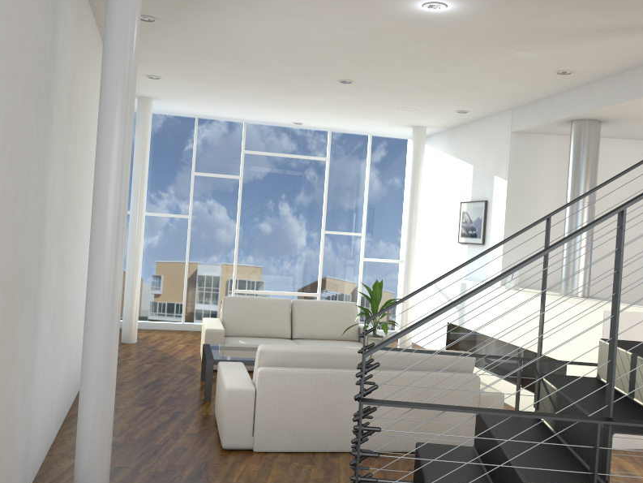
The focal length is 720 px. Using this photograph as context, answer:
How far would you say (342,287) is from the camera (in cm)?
858

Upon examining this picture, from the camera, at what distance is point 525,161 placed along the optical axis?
632cm

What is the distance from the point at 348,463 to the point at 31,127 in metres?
2.29

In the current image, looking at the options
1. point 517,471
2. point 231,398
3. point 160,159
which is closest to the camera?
point 517,471

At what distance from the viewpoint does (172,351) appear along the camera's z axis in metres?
6.72

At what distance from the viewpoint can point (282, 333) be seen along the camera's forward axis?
6528 millimetres

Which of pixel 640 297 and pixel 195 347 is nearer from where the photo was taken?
pixel 640 297

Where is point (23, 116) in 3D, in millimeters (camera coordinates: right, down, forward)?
(-1024, -430, 2482)

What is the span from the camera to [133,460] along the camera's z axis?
3.60 m

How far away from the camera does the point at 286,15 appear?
403 cm

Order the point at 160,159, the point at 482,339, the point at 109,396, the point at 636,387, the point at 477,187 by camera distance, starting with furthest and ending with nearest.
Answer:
the point at 160,159 → the point at 477,187 → the point at 482,339 → the point at 109,396 → the point at 636,387

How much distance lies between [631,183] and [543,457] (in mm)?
4522

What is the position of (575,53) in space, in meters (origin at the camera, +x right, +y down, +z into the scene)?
(1.57, -1.16, 4.41)

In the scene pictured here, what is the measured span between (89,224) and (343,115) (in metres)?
3.20

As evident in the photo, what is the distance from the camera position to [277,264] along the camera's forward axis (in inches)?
331

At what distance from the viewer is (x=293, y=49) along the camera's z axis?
15.7 ft

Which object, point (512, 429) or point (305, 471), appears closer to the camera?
point (512, 429)

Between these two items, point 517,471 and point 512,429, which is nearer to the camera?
point 517,471

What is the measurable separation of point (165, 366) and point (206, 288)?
2.27 meters

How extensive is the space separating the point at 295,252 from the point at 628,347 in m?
5.87

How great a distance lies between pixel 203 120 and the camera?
818 centimetres

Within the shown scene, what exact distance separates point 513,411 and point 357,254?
6.51 meters

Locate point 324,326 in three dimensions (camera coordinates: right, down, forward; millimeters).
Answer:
(30, 783, 6622)
